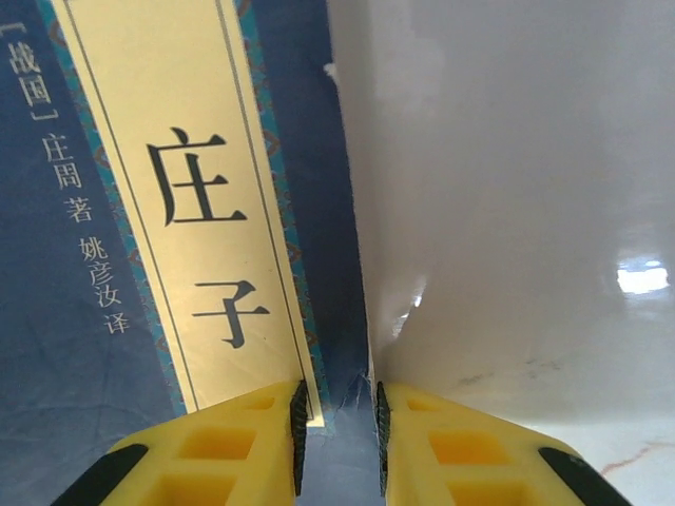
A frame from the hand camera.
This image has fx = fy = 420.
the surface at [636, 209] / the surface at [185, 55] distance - 7.2 centimeters
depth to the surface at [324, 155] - 6.6 centimeters
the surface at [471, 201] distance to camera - 6.9 centimeters
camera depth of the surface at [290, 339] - 8.2 centimeters
